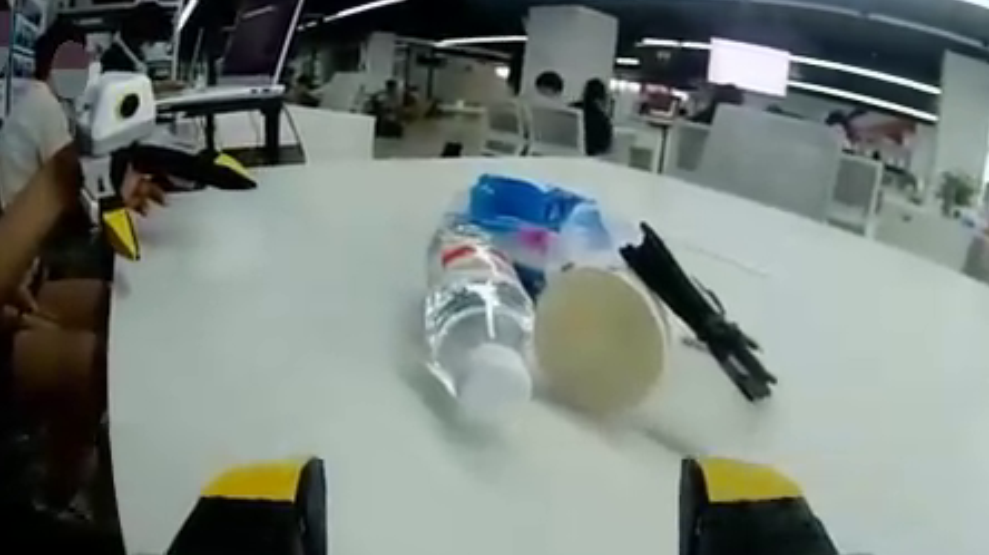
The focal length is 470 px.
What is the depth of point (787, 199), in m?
1.232
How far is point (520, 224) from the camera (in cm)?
35.0
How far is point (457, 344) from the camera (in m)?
0.213
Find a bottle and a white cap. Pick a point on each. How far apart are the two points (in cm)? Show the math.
Bottle: at (477, 302), depth ≈ 22.8 cm
White cap: at (491, 384), depth ≈ 19.4 cm
Offset in the image plane ≈ 3.3 cm
Depth offset = 22.8 − 19.4 = 3.4 cm
Straight-line distance = √(offset in the image plane² + depth offset²) = √(3.3² + 3.4²) = 4.7 cm
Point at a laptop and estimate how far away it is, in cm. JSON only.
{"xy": [268, 12], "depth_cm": 80.4}
